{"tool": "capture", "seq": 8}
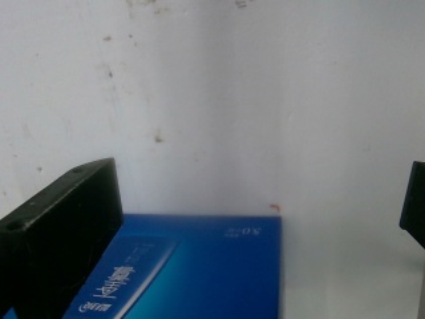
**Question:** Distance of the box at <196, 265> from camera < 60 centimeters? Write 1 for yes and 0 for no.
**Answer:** 1

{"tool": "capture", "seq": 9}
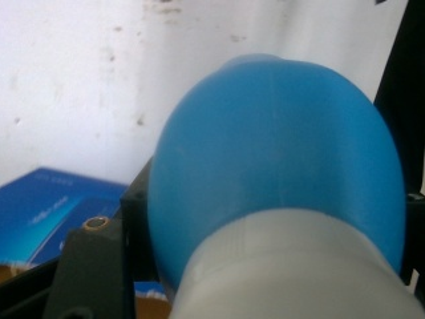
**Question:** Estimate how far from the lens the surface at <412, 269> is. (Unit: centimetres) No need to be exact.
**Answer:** about 8 centimeters

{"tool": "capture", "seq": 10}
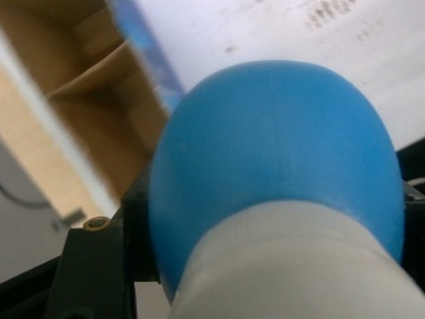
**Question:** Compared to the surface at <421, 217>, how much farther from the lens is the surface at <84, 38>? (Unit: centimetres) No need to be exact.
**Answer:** about 34 centimeters

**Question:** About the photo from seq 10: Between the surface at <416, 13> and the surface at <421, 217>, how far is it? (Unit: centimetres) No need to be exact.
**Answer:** about 43 centimeters

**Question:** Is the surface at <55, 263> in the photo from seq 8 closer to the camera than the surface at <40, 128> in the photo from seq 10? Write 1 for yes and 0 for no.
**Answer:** 1

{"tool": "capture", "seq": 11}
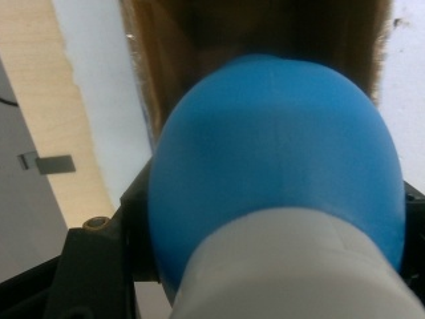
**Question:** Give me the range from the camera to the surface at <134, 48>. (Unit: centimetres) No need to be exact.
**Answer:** about 12 centimeters

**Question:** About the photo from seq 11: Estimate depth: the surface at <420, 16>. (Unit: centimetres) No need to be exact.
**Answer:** about 24 centimeters

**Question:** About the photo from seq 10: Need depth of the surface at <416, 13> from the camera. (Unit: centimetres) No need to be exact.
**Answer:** about 38 centimeters

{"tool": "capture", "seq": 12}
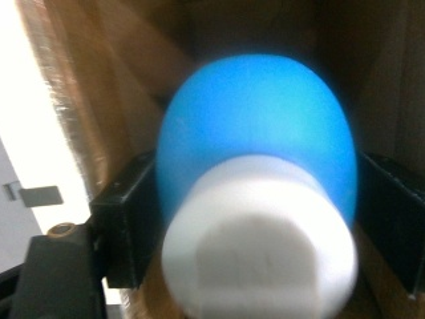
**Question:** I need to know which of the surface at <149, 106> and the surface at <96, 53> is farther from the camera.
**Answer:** the surface at <149, 106>

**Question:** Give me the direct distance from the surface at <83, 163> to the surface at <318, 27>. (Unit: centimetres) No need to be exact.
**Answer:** about 18 centimeters

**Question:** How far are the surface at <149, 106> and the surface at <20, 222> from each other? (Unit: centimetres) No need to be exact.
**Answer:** about 131 centimeters

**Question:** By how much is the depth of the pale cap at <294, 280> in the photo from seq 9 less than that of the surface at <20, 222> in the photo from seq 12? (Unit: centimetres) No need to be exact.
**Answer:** 113 centimeters

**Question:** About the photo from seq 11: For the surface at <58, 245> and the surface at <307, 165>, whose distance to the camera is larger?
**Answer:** the surface at <58, 245>

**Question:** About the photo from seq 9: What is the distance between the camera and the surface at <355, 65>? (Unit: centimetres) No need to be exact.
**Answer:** about 30 centimeters

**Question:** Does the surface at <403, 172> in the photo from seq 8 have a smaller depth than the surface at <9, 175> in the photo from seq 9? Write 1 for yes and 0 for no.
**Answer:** 1

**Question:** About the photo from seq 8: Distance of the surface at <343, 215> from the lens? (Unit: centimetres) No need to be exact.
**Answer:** about 28 centimeters

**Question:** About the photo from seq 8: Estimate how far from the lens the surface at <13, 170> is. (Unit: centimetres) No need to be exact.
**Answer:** about 35 centimeters

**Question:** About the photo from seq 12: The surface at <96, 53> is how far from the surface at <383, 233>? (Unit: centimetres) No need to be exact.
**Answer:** about 10 centimeters

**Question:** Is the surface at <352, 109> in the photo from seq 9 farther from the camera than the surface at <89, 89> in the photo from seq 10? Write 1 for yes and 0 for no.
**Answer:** 0

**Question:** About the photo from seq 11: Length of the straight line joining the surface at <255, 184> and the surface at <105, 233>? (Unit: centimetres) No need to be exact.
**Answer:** about 4 centimeters

